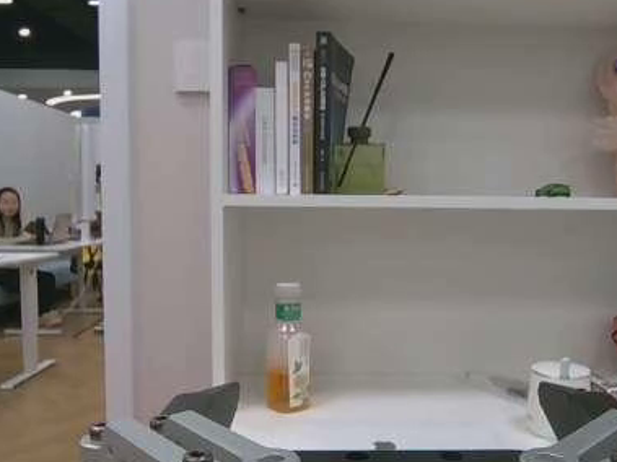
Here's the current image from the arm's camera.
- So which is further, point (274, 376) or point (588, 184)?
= point (588, 184)
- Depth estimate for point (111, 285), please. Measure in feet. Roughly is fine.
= 4
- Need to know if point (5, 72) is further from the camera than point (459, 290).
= yes
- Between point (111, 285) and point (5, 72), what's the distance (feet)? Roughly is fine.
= 18
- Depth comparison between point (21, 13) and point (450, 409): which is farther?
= point (21, 13)
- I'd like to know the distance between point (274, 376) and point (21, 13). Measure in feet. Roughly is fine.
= 20
